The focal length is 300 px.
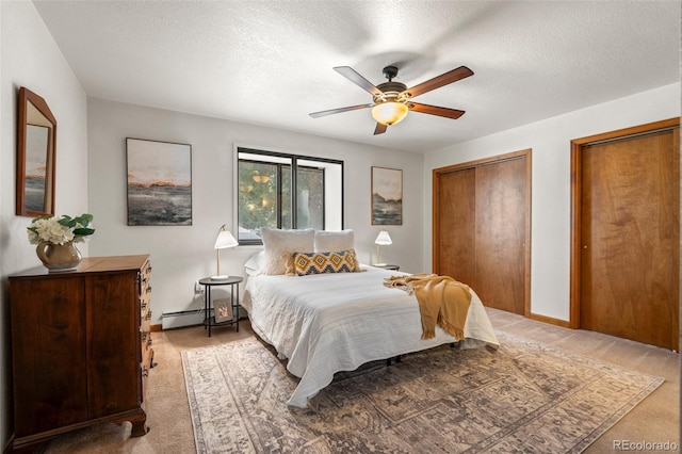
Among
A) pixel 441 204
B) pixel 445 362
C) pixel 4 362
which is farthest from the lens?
pixel 441 204

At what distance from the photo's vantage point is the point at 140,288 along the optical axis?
1.77 m

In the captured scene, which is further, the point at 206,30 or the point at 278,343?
the point at 278,343

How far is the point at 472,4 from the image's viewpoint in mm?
1801

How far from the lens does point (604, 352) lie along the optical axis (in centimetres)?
284

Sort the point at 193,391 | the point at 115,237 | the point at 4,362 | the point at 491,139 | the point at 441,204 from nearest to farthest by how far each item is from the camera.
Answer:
the point at 4,362 < the point at 193,391 < the point at 115,237 < the point at 491,139 < the point at 441,204

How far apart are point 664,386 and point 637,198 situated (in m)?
1.80

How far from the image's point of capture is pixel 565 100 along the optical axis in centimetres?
318

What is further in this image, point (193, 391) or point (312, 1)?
point (193, 391)

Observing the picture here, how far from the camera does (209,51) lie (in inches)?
90.0

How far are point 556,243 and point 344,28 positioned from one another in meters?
3.41

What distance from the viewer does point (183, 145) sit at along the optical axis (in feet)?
11.5

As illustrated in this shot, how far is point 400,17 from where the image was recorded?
1.90 meters

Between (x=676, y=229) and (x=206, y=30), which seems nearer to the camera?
(x=206, y=30)

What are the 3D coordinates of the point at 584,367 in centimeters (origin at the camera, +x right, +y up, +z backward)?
(200, -115, -250)

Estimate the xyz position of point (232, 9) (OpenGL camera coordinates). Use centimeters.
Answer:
(-65, 132, -184)

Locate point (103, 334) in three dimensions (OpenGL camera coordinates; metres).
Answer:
(-1.26, -0.57, -1.62)

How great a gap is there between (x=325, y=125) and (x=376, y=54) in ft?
5.50

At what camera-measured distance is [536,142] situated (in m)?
3.85

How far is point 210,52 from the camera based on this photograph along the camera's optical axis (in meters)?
2.30

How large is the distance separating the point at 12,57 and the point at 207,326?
2.69m

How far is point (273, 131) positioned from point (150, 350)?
285cm

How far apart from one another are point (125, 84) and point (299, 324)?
2.71 metres
